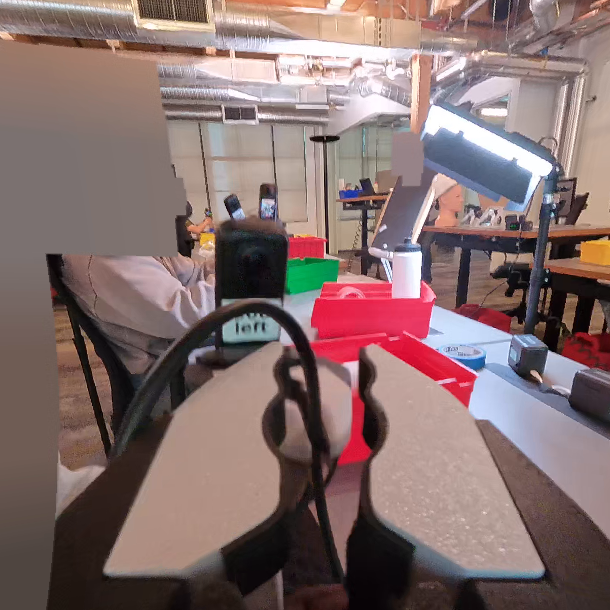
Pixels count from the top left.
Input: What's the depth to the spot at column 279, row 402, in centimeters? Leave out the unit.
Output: 10.1
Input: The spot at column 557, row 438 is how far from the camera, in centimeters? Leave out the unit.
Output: 52.1
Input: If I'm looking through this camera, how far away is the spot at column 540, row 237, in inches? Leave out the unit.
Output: 38.2
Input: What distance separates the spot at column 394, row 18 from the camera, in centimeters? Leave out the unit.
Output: 514.2
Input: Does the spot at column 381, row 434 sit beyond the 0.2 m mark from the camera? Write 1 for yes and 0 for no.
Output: 0
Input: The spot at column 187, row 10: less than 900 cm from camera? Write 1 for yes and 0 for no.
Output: 1
